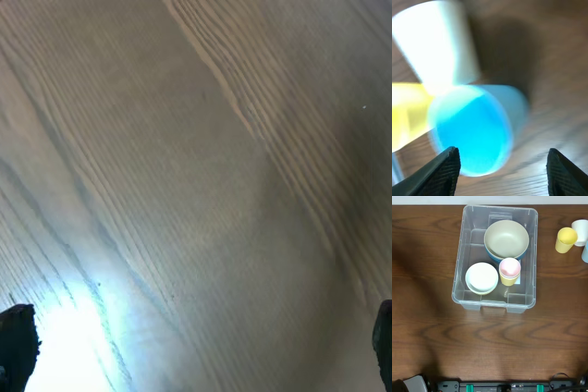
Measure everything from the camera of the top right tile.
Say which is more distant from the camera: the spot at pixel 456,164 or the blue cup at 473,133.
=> blue cup at 473,133
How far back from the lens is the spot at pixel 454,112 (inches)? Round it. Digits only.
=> 7
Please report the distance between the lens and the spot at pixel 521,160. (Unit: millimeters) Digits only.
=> 220
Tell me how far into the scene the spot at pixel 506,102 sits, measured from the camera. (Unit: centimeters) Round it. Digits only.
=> 15
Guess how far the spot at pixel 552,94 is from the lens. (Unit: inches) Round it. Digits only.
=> 7
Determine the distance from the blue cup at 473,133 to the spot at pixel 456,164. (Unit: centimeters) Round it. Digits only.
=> 9
